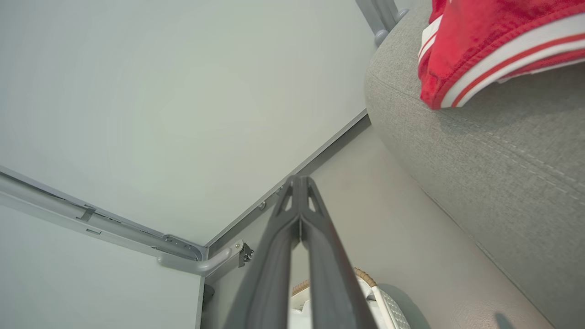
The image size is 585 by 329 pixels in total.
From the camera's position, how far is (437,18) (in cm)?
20.2

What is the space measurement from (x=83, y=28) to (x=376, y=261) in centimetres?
79.7

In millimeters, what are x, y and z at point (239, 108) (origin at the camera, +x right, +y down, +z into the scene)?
(-144, -150, 609)

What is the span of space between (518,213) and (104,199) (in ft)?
3.028

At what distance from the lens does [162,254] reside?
71.0 cm

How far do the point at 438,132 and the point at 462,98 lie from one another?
0.069 m

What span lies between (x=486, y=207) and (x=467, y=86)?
0.111 metres

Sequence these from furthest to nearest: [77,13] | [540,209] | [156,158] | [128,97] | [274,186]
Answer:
[274,186] → [156,158] → [128,97] → [77,13] → [540,209]

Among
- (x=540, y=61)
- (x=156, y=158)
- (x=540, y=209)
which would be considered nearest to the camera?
(x=540, y=61)

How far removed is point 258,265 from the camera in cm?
6.2

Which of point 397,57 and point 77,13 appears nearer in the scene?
point 397,57

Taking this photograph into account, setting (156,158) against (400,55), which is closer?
(400,55)

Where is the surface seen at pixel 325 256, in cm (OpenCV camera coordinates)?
(1.0, 2.7, 6.5)

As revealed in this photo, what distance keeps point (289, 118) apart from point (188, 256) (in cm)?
63.1

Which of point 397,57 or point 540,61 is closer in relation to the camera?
point 540,61

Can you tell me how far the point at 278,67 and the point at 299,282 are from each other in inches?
22.52

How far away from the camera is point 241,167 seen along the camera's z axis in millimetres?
719

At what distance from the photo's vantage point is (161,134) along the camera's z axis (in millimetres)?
607

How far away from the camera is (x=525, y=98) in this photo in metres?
0.153

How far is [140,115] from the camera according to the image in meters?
0.567

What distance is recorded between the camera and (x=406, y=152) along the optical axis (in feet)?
0.986

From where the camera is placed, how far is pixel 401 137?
28.9 cm

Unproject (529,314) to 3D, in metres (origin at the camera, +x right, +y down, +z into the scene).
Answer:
(0.344, 0.220, 0.302)
